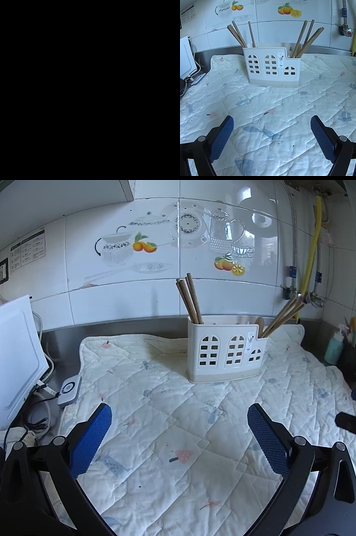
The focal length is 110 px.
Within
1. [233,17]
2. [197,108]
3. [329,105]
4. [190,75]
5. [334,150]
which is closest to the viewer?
[334,150]

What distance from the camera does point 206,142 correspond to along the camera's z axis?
64 millimetres

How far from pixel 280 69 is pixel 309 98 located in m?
0.13

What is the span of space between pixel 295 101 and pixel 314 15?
364mm

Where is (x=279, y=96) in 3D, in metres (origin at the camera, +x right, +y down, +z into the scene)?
(0.036, 0.027, 0.342)

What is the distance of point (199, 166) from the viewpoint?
0.138 ft

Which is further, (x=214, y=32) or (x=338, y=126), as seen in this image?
(x=214, y=32)

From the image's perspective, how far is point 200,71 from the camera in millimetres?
619

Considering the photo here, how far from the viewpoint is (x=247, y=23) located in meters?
0.45

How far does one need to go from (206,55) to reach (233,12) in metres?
0.33

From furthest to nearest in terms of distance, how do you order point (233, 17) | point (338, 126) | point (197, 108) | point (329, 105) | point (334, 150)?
1. point (233, 17)
2. point (197, 108)
3. point (329, 105)
4. point (338, 126)
5. point (334, 150)

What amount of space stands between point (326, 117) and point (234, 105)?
271mm

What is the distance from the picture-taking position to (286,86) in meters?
0.38

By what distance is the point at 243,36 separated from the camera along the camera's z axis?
0.49m

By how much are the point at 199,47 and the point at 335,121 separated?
2.667ft

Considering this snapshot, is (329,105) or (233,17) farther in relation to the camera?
(233,17)

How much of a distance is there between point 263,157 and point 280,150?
4.0cm

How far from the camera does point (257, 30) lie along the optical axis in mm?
453

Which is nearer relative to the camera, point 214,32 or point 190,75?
point 214,32

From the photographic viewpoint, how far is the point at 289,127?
0.25 metres

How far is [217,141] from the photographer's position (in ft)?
0.24

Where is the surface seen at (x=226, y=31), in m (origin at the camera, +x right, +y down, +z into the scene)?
(-0.226, -0.299, 0.488)

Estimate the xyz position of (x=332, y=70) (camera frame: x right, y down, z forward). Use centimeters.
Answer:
(29.5, -8.1, 42.5)
